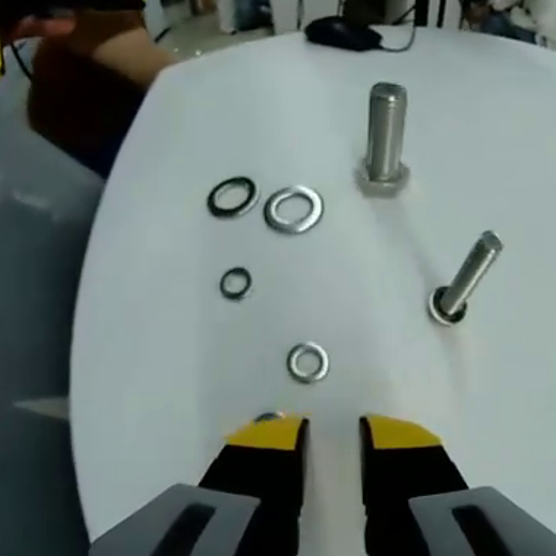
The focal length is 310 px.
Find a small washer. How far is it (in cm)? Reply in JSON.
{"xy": [309, 359], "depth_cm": 14.1}
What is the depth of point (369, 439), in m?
0.09
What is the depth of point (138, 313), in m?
0.16
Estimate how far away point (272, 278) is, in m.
0.16
